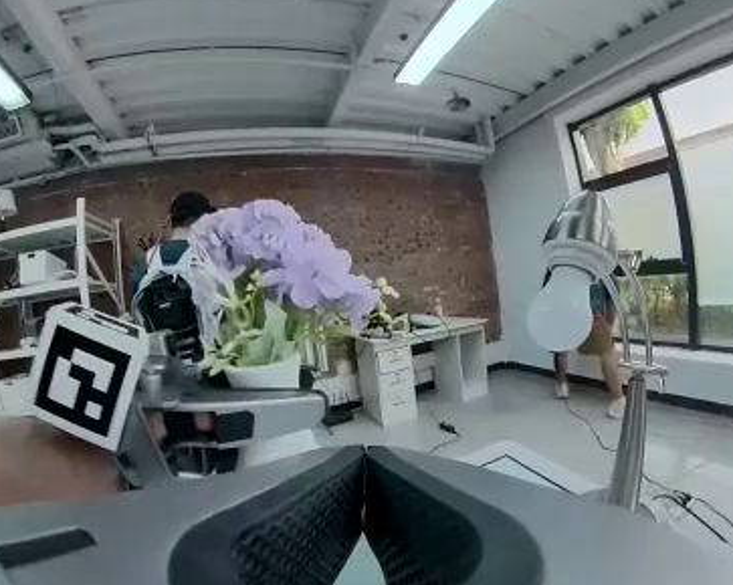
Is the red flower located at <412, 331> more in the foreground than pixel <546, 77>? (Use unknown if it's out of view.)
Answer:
unknown
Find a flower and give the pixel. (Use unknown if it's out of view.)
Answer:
<271, 259>
